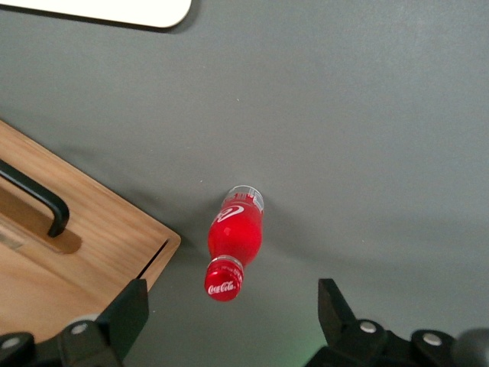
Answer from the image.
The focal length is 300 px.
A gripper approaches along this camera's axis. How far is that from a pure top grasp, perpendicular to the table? Approximately 16 deg
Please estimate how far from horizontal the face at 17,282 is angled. Approximately 89 deg
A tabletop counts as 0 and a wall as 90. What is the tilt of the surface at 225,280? Approximately 23 deg
